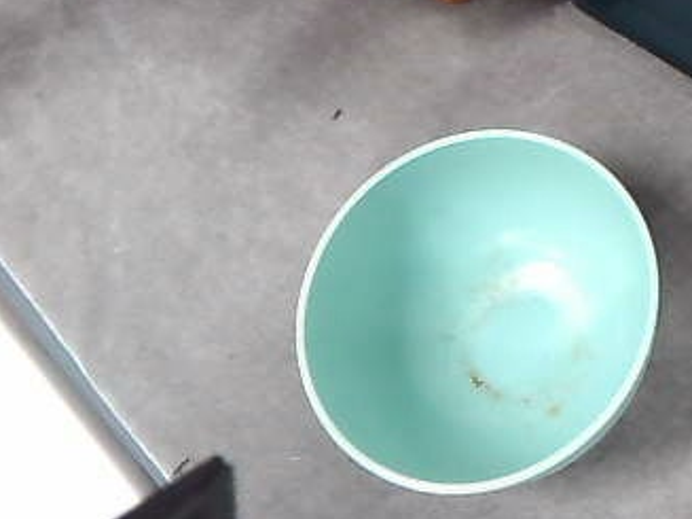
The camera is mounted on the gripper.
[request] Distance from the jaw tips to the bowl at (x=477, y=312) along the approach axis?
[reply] 22.0 cm.
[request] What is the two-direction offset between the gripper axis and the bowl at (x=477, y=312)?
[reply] 0.4 cm to the left, then 7.6 cm down.
